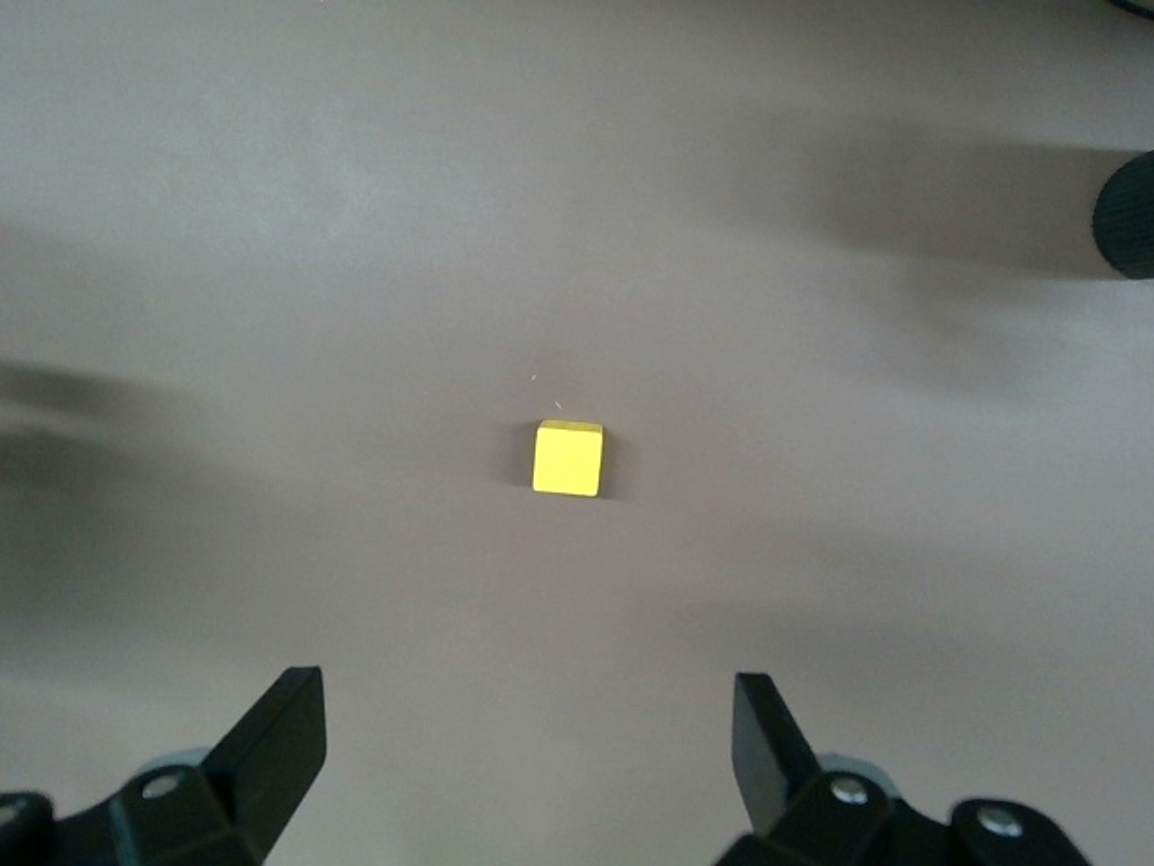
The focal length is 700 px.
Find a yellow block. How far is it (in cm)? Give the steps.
Pixel: (567, 460)
Endpoints: (565, 492), (571, 422)
Apparent size = sqrt((571 - 565)^2 + (492 - 422)^2) = 70 px
Actual size: about 5.3 cm
Depth = focal length * actual size / apparent size = 700 * 5.3 / 70 = 53.0 cm
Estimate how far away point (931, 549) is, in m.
0.58
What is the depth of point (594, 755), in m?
0.62
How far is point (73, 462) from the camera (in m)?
0.59
